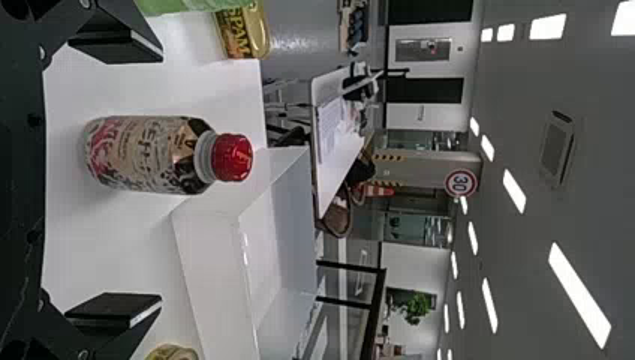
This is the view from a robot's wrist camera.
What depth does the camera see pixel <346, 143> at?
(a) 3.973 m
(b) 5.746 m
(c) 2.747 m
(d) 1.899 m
d
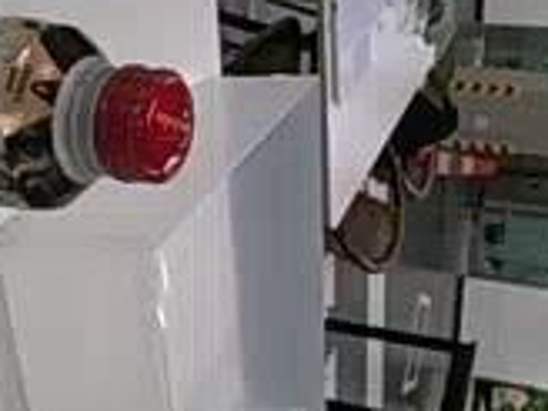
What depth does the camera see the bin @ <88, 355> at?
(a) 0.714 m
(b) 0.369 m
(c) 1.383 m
b
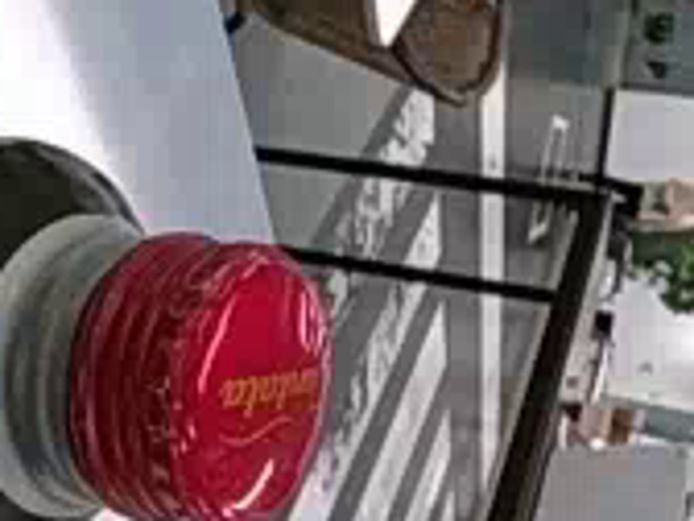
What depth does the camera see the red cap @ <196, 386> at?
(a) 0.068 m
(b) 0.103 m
b
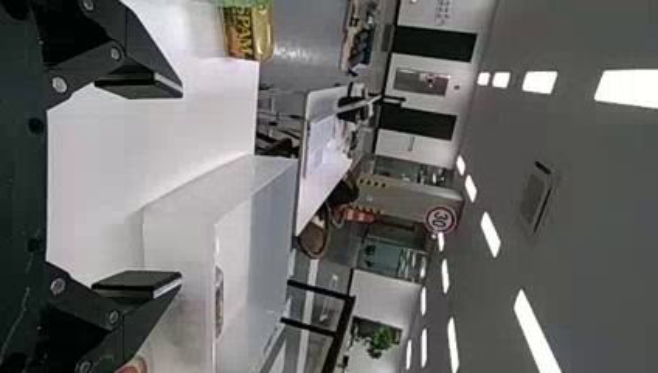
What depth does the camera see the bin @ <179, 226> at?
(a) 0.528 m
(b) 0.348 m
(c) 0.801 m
b
